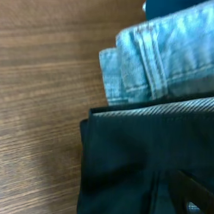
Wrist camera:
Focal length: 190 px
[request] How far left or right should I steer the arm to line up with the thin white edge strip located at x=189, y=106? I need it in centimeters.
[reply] right by 6.9
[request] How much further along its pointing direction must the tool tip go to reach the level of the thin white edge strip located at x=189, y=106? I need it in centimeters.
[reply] 3.9
